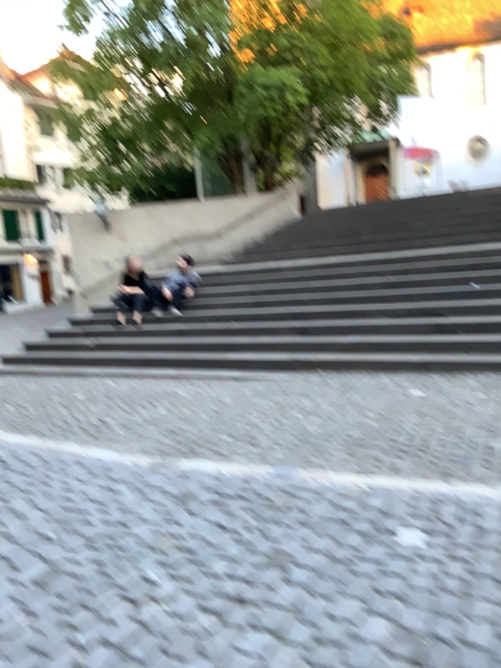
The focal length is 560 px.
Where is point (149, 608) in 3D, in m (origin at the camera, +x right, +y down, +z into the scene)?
(-0.40, 1.13, 2.22)

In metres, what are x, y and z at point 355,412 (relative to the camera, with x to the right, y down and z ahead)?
(0.91, 0.74, 4.81)

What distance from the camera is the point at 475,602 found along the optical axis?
2.09 meters

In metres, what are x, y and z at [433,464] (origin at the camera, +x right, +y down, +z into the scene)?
(1.19, 0.89, 3.60)

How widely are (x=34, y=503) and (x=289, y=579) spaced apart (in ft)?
6.16

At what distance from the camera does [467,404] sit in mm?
4516

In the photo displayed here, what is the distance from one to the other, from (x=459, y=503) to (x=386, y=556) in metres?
0.72

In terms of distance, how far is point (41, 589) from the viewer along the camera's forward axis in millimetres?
2445

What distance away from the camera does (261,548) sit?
258 cm

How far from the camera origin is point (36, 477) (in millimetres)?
3871

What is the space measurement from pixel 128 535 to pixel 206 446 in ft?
4.46

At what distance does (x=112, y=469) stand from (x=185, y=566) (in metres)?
1.49

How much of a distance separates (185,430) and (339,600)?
252 centimetres

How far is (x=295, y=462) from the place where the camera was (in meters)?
3.75

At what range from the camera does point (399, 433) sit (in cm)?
425

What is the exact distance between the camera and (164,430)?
452 cm

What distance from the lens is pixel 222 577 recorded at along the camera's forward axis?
2371 millimetres
